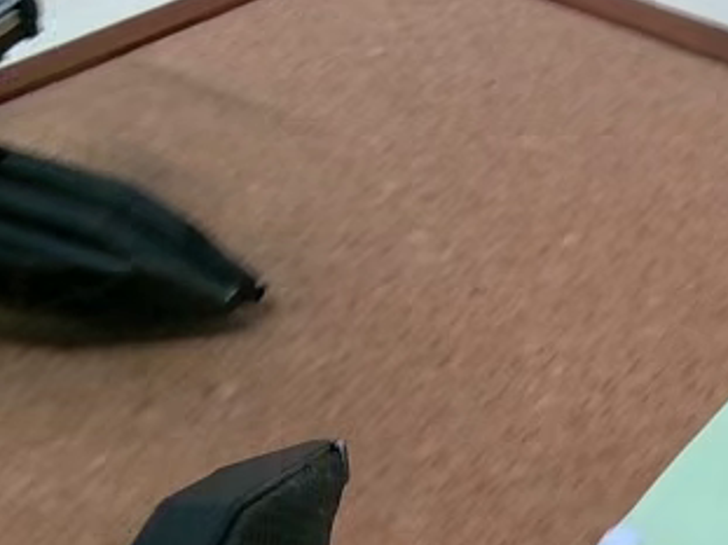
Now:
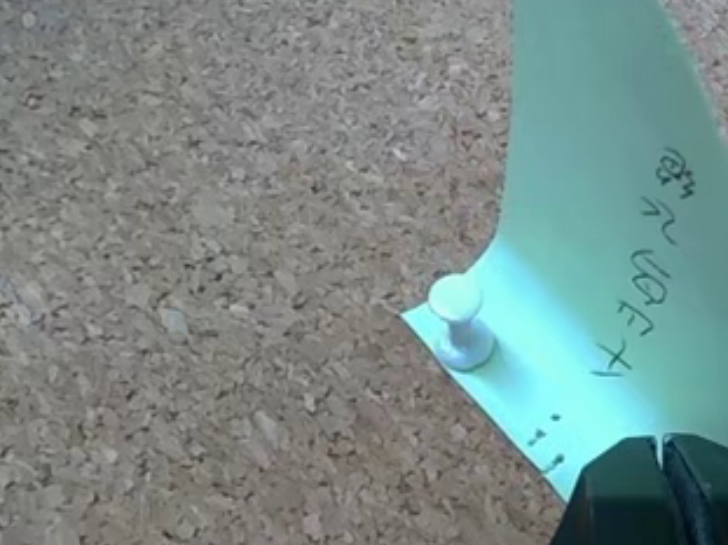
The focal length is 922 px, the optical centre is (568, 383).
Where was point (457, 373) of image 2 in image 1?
out of view
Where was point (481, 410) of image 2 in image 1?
out of view
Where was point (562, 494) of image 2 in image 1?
out of view
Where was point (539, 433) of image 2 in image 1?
out of view
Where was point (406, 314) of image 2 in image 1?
out of view
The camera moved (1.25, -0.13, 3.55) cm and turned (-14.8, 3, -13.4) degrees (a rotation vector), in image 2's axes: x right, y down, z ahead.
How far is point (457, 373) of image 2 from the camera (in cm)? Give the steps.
Same point in image 1: out of view, so can't triangulate
Depth: about 12.2 cm
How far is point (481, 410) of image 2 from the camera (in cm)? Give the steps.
Same point in image 1: out of view, so can't triangulate
Depth: about 12.0 cm
